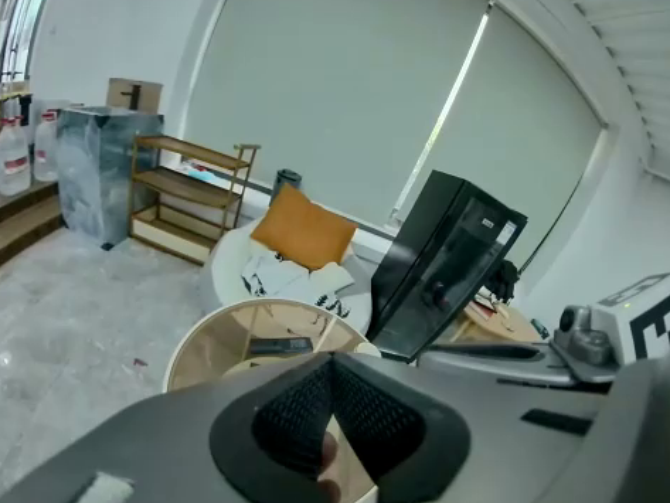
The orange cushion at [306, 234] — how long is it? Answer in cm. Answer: approximately 50.5 centimeters
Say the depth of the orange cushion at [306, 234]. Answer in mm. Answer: approximately 1227 millimeters
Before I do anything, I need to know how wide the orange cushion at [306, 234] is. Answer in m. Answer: approximately 0.353 meters
